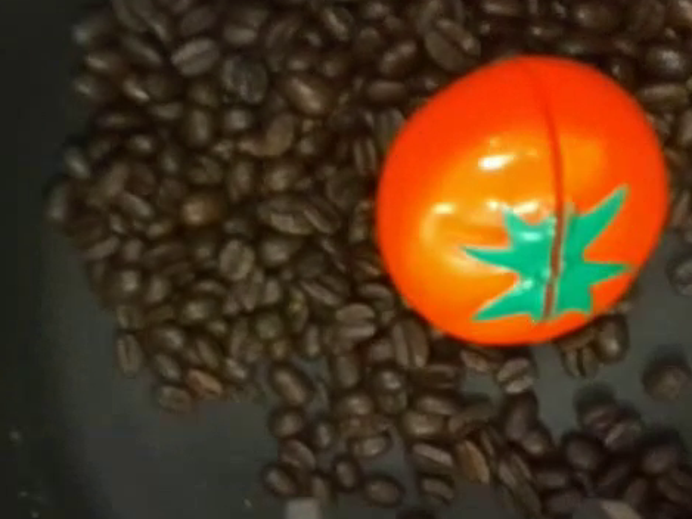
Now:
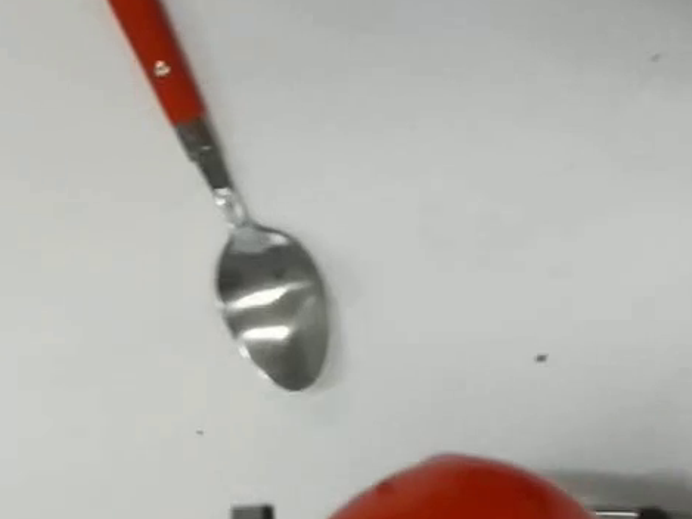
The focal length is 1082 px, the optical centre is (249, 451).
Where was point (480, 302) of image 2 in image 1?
out of view
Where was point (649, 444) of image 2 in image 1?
out of view
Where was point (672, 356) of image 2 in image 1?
out of view
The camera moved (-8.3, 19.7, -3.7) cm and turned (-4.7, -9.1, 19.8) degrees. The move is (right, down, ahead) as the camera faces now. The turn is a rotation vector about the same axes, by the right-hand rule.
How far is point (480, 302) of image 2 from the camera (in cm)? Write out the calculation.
Same point in image 1: out of view, so can't triangulate
Depth by eye ≈ 41.1 cm
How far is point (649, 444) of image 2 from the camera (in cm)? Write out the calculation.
Same point in image 1: out of view, so can't triangulate
Depth by eye ≈ 42.4 cm
